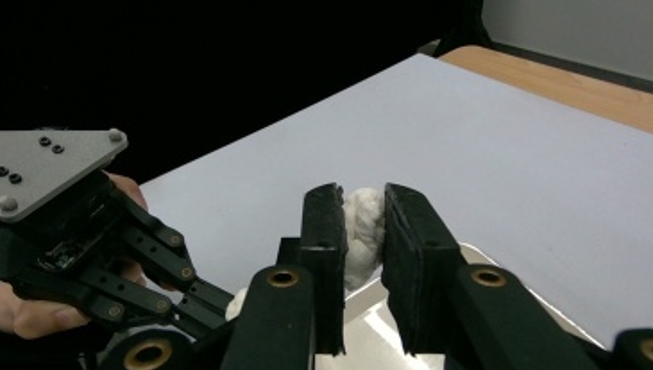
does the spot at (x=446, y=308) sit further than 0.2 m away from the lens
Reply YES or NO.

NO.

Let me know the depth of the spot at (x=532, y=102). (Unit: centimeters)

44.6 cm.

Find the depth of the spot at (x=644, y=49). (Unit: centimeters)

127.3 cm.

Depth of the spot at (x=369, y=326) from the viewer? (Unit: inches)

11.1 in.

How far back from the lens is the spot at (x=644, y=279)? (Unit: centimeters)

25.9 cm.

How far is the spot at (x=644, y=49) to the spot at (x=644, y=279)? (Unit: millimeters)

1405 mm.

